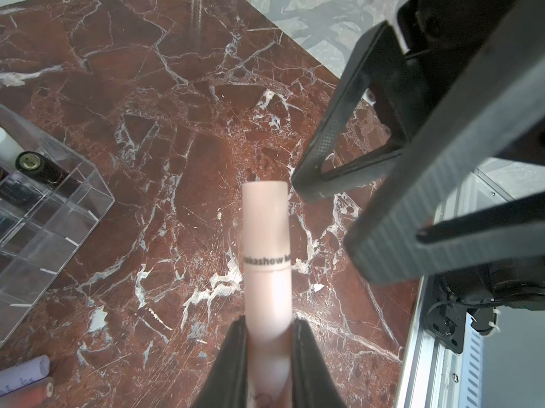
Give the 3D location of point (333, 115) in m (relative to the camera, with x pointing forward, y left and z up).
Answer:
(0.106, -0.028, 0.038)

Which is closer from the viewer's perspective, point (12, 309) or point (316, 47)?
point (12, 309)

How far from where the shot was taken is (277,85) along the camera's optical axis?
1.421 feet

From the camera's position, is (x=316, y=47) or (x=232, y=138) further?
(x=316, y=47)

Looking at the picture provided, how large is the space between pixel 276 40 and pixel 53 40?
37.4cm

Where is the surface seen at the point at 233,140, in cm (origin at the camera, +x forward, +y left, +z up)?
(35.3, 6.2, 9.2)

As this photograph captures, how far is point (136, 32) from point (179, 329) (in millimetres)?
423

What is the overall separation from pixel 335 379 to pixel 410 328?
142 millimetres

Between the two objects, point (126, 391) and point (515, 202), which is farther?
point (126, 391)

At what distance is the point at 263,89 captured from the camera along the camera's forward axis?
1.367 feet

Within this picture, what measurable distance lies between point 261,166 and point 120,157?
0.611 ft

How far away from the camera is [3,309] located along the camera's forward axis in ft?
0.647

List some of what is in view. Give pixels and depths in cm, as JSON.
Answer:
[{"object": "pale pink lipstick", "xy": [266, 247], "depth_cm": 8.3}]

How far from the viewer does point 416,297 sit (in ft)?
1.188

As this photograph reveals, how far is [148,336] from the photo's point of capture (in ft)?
0.755

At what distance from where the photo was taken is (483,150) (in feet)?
0.154

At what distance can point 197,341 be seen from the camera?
0.796ft

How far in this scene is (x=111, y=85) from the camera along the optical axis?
31.8 cm
